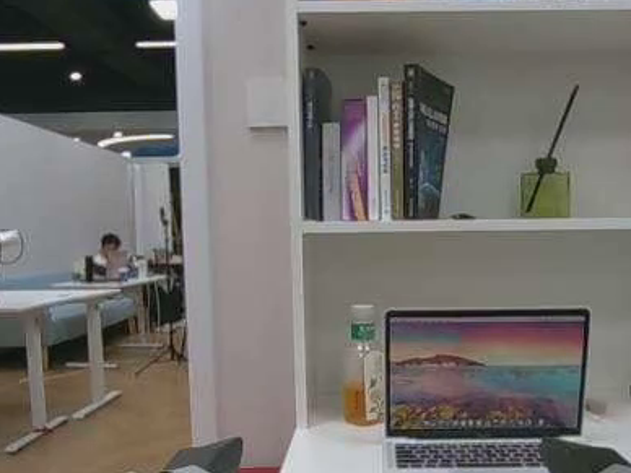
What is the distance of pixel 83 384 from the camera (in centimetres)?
457.7

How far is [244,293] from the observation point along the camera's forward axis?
1.310m

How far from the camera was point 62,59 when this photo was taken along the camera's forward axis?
248.84 inches

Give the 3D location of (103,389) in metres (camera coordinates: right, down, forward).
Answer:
(-1.324, 0.961, 4.020)

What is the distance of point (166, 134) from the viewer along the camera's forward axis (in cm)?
585.0

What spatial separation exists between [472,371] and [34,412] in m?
3.124

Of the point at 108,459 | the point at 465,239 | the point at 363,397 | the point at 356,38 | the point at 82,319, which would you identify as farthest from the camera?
the point at 82,319

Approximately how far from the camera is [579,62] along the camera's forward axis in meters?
1.240

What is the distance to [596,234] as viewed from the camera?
1141mm

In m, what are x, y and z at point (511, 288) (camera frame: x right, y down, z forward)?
(0.392, 0.105, 1.258)

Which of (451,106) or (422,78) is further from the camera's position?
(451,106)

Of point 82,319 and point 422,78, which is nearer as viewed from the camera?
point 422,78

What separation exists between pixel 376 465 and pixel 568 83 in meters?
0.826

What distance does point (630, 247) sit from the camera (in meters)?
1.238

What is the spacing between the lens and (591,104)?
124.2cm

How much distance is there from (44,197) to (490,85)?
16.210 ft

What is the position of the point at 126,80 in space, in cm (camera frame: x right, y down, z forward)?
(-191.4, -156.7, 684.6)

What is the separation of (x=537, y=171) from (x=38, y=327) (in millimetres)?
2927

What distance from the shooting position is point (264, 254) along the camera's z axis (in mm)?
1305

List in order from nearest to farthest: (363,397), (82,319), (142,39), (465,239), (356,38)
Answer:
1. (363,397)
2. (356,38)
3. (465,239)
4. (82,319)
5. (142,39)

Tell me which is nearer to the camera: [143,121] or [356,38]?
[356,38]

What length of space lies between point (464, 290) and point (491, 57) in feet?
1.485

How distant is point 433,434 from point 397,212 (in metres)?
0.372
